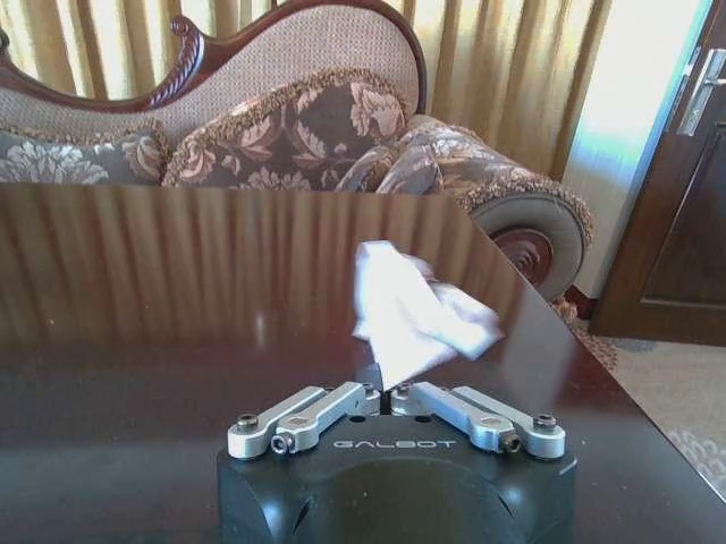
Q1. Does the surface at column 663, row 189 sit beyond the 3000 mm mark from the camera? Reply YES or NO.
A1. NO

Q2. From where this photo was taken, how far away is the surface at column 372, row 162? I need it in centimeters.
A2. 108.9 cm or so.

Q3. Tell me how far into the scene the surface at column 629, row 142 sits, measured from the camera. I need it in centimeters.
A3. Its depth is about 155.3 cm.

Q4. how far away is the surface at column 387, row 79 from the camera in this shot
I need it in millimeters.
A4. About 1338 mm from the camera.

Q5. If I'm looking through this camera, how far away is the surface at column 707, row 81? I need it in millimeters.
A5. Around 1276 mm.

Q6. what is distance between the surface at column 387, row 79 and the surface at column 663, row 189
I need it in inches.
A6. ~38.0 in

